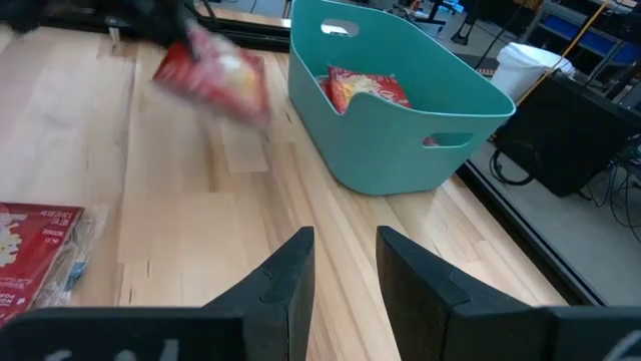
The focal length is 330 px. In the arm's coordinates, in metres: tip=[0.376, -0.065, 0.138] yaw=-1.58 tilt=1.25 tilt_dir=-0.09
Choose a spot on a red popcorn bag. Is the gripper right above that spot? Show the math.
Red popcorn bag: pixel (351, 81)
Spot straight below the gripper: below the image
Error right in the image ≈ 0.045 m
Error up in the image ≈ 0.317 m
Image right, in the arm's axes = (cos(yaw), sin(yaw)) = (cos(-1.58), sin(-1.58)) = (-0.009, -1.000)
Image up, in the arm's axes = (-sin(yaw), cos(yaw)) = (1.000, -0.009)
Move = error right · image right + error up · image up = 0.045 · (-0.009, -1.000) + 0.317 · (1.000, -0.009) = (0.317, -0.048) m
Goal = tip + move = (0.376, -0.065) + (0.317, -0.048) = (0.693, -0.113) m
Length of the move = √(0.317² + (-0.048)²) = 0.321 m
Lined up (within 0.02 m)? 0.321 ≥ 0.02, so no
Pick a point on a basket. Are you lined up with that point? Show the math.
Basket: pixel (382, 161)
Spot straight below the gripper: below the image
Error right in the image ≈ 0.071 m
Error up in the image ≈ 0.183 m
Image right, in the arm's axes = (cos(yaw), sin(yaw)) = (cos(-1.58), sin(-1.58)) = (-0.009, -1.000)
Image up, in the arm's axes = (-sin(yaw), cos(yaw)) = (1.000, -0.009)
Move = error right · image right + error up · image up = 0.071 · (-0.009, -1.000) + 0.183 · (1.000, -0.009) = (0.182, -0.073) m
Goal = tip + move = (0.376, -0.065) + (0.182, -0.073) = (0.558, -0.138) m
Length of the move = √(0.182² + (-0.073)²) = 0.196 m
Lined up (within 0.02 m)? 0.196 ≥ 0.02, so no
